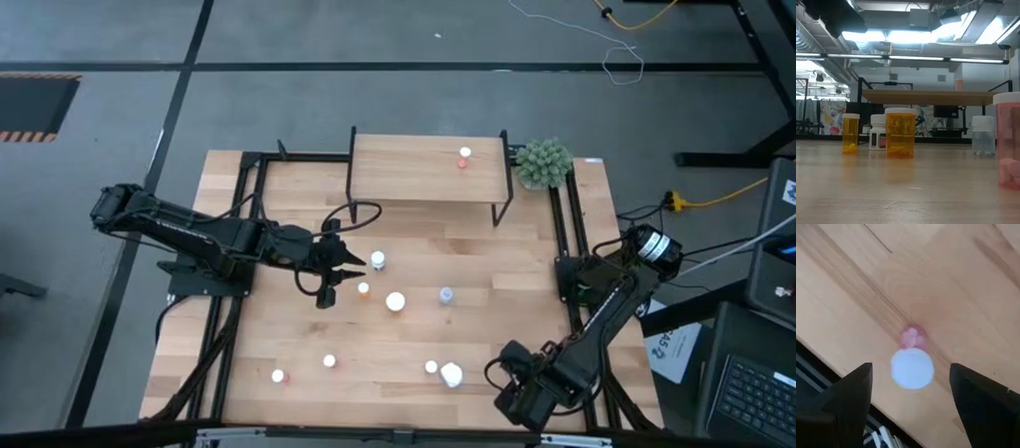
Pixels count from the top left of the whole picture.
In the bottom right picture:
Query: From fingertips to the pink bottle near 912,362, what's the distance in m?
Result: 0.013 meters
